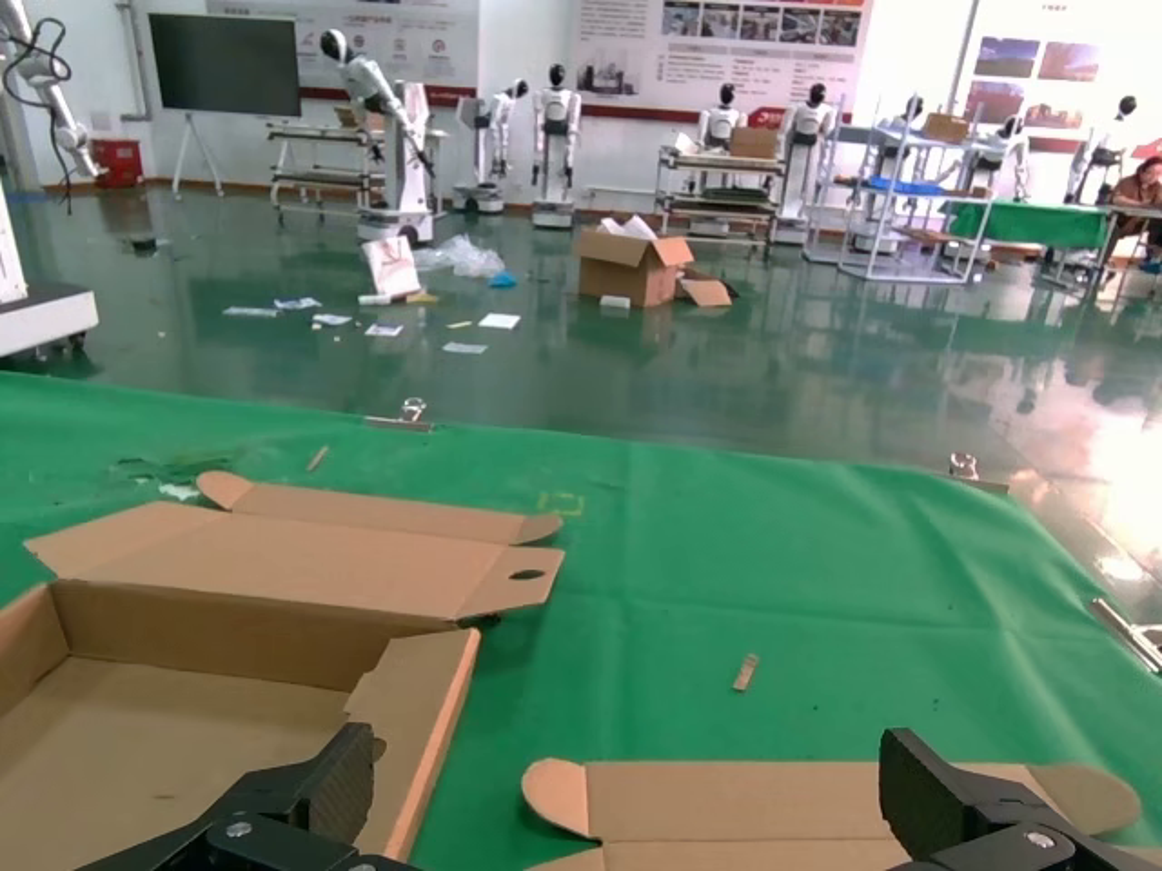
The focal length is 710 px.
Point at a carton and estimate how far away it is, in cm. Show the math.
Position in the image: (627, 267)
Endpoints: (581, 266), (675, 274)
Size in the image = √((675 - 581)² + (274 - 266)²) = 94 px
Real size ≈ 51.5 cm
Depth = focal length × real size / size in the image = 710 × 51.5 / 94 = 389.0 cm
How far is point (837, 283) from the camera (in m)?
4.26
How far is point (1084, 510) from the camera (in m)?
2.10
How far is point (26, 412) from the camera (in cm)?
71.1
